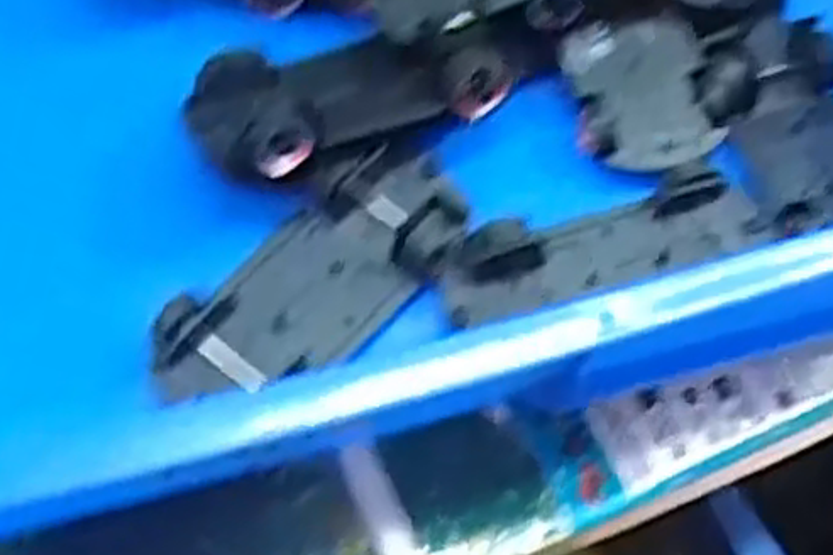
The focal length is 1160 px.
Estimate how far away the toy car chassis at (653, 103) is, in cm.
47.1
